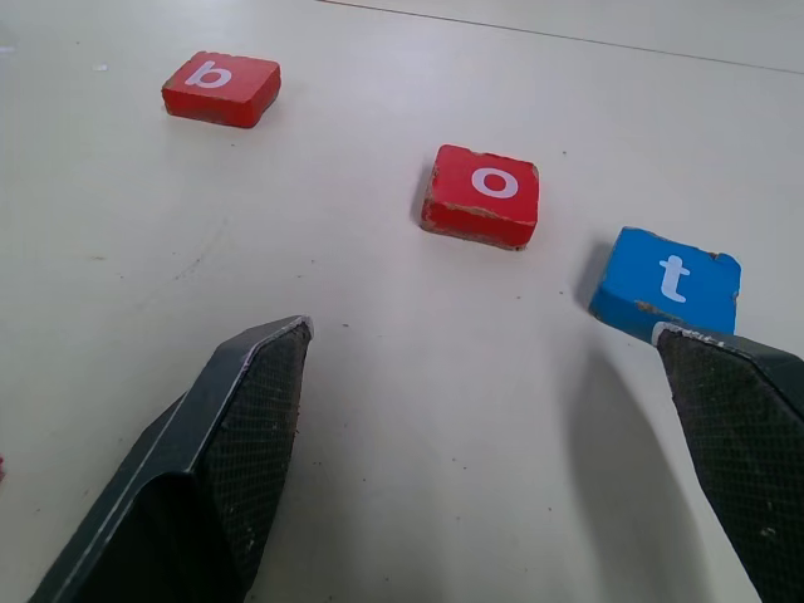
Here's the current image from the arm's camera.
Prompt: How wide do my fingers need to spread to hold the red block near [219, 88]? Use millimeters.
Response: 35 mm

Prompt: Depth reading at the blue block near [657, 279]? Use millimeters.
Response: 121 mm

